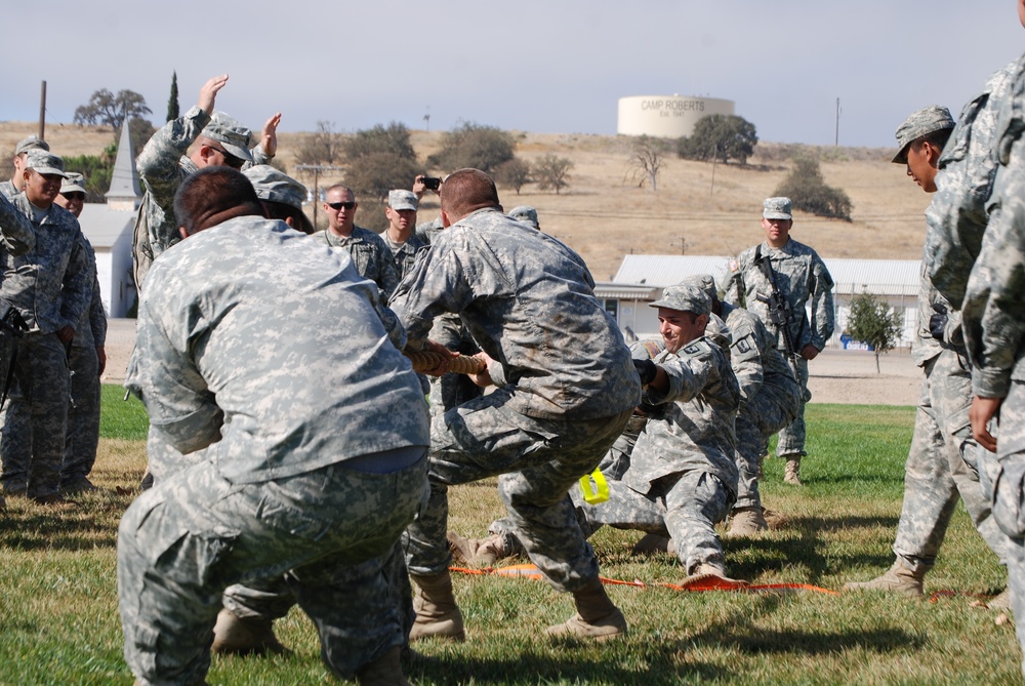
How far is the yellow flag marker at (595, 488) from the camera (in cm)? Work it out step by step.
Edge pixels: (587, 474), (600, 503)
Actual size across the line of sight: about 18.5 cm
Size in pixels = sqrt((600 - 587)^2 + (503 - 474)^2) = 32 px
Focal length: about 1140 px
Depth = focal length * actual size / size in pixels = 1140 * 18.5 / 32 = 659.1 cm
